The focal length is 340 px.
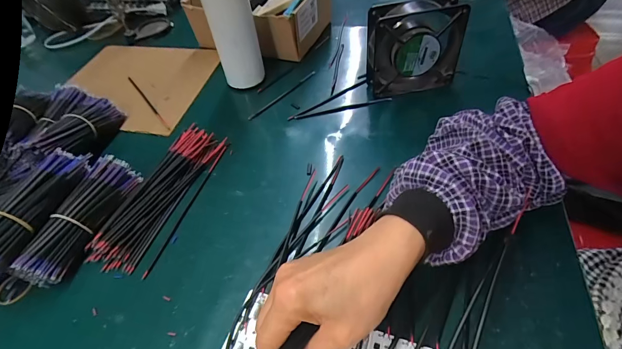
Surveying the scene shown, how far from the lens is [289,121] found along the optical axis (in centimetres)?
48.3

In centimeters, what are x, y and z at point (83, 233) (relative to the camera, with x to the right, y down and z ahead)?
(-24.3, 6.3, 36.3)

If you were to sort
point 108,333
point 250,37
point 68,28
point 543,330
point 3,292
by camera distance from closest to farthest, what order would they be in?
1. point 543,330
2. point 108,333
3. point 3,292
4. point 250,37
5. point 68,28

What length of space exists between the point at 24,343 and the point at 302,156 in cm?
33.2

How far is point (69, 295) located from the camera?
1.102 feet

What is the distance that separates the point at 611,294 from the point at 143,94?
65.9cm

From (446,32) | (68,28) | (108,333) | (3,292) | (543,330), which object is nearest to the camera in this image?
(543,330)

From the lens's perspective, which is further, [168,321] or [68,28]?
[68,28]

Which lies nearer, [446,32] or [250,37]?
[446,32]

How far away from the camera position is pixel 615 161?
0.26m

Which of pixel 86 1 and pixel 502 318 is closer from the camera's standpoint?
pixel 502 318

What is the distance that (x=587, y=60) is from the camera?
1.01m

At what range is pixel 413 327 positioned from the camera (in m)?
0.29

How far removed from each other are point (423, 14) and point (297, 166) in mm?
245

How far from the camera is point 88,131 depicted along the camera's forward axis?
451 mm

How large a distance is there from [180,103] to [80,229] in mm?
241

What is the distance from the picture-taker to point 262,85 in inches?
21.58

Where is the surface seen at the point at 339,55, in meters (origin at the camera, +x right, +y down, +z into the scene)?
(0.049, -0.205, 0.582)

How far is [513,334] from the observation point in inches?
10.90

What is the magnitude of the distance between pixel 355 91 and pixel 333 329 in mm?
370

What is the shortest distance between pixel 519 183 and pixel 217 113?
15.81 inches

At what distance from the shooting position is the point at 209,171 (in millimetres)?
437

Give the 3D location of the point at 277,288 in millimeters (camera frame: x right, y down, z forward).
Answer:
(-23, 80, 238)
